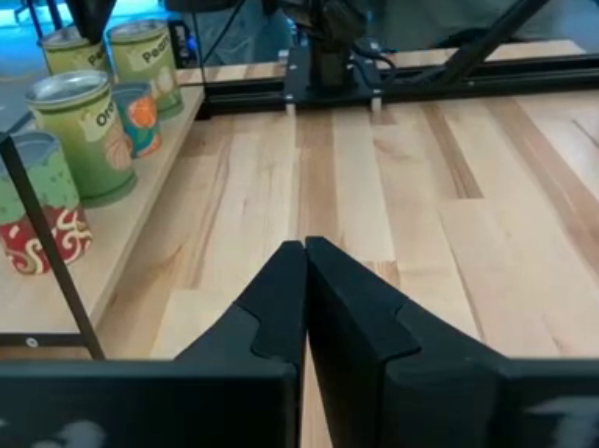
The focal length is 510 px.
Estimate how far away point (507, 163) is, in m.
0.499
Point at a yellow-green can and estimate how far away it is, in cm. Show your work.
Position in the image: (72, 55)
Edges: (44, 51), (104, 49)
Size in pixels = √((104 - 44)² + (51 - 49)²) = 60 px
Actual size ≈ 5.9 cm
Depth = focal length · actual size / size in pixels = 510 · 5.9 / 60 = 50.1 cm
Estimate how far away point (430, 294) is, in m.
0.367
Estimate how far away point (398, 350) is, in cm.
6.1
